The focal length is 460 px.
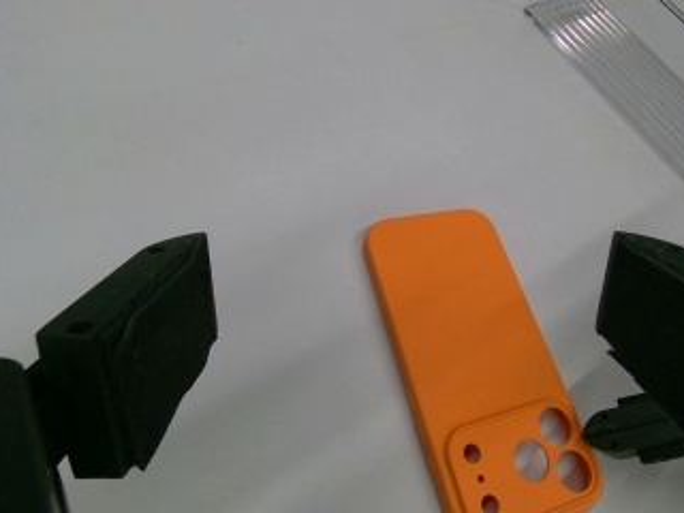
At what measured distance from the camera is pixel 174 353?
82 millimetres

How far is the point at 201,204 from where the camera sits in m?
0.236

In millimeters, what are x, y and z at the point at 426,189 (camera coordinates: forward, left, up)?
(267, -50, 39)

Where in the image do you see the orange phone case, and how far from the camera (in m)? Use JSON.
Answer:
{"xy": [475, 343], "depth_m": 0.218}

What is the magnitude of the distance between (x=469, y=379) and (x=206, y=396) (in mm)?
115

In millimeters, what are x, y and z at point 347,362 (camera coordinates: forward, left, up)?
(212, -3, -48)

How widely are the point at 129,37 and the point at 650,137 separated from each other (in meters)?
0.362

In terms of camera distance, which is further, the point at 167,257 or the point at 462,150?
the point at 462,150

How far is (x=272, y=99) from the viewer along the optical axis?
0.276 metres

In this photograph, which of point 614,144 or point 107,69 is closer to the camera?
point 107,69

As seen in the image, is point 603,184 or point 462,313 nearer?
point 462,313

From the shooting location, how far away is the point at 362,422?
0.660ft

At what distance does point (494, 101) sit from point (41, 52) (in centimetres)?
27.4

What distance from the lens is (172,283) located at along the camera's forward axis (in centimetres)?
8.2

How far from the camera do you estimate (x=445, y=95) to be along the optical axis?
0.308 m

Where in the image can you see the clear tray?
(672,118)

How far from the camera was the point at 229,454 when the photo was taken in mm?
186

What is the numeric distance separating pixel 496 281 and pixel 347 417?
0.337 ft

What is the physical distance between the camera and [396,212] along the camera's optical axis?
256 mm
